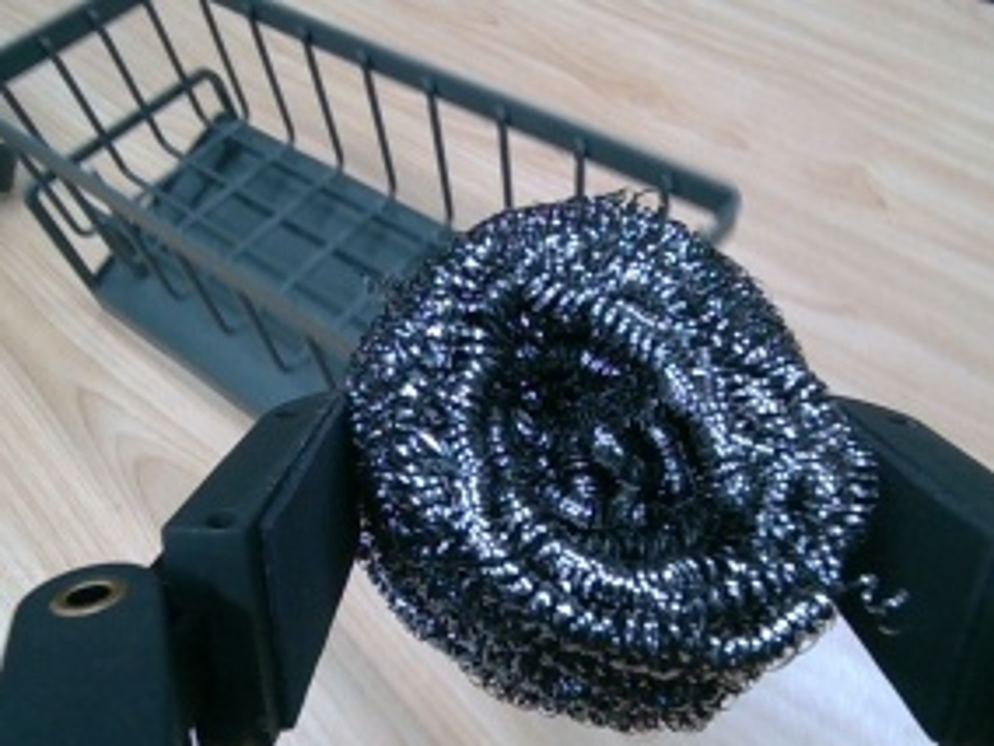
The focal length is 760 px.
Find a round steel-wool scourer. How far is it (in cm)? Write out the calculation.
Position in the image: (617, 467)
Endpoints: (429, 259), (753, 677)
Size in the image = √((753 − 429)² + (677 − 259)²) = 529 px
True size ≈ 5.8 cm
Depth = focal length × true size ÷ size in the image = 760 × 5.8 ÷ 529 = 8.3 cm
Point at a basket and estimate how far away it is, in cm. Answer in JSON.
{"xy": [260, 159], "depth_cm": 32.4}
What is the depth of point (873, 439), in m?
0.087
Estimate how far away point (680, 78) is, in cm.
37.3
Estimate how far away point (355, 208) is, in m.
0.308
